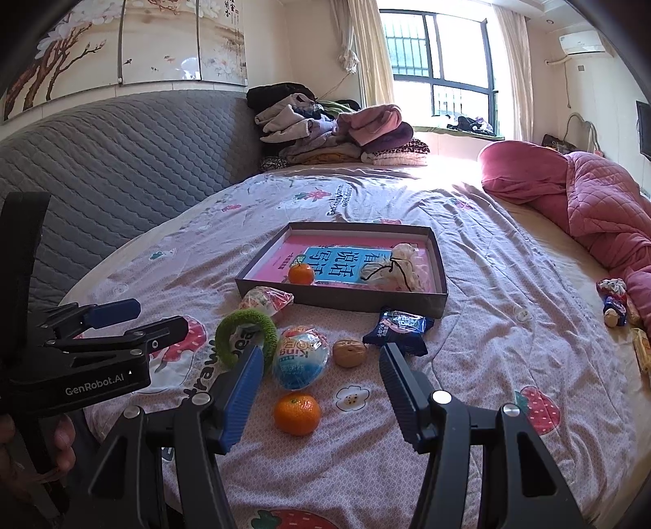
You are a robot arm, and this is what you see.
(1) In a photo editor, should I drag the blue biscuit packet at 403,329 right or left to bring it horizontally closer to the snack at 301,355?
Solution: Left.
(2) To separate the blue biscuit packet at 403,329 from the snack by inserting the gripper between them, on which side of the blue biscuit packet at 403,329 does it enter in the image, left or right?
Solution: Left.
